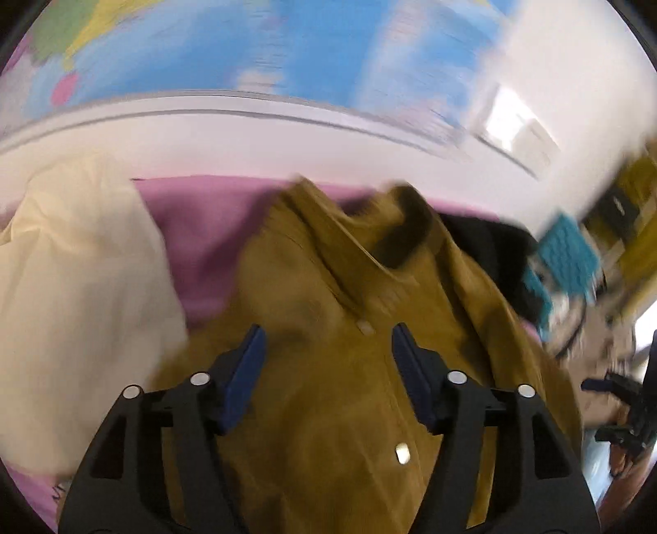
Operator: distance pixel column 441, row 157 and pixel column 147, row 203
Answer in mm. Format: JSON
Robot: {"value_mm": 307}
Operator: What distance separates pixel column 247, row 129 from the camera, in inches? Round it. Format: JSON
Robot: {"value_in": 7}
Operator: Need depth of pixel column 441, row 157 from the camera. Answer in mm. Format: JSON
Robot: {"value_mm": 255}
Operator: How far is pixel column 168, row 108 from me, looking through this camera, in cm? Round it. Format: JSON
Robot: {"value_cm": 14}
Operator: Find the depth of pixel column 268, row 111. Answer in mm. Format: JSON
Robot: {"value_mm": 169}
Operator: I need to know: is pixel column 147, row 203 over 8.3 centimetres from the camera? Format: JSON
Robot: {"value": true}
